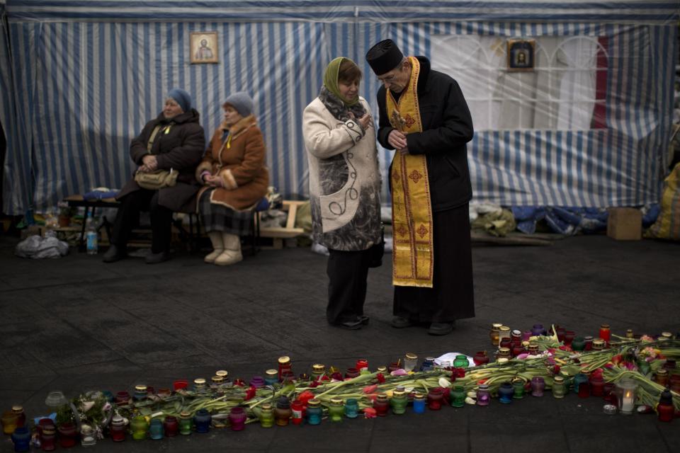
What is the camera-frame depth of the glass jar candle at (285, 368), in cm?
463.9
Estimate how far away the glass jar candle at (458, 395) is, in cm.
420.3
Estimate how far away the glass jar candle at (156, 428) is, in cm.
386.5
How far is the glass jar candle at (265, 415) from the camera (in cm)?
399.8
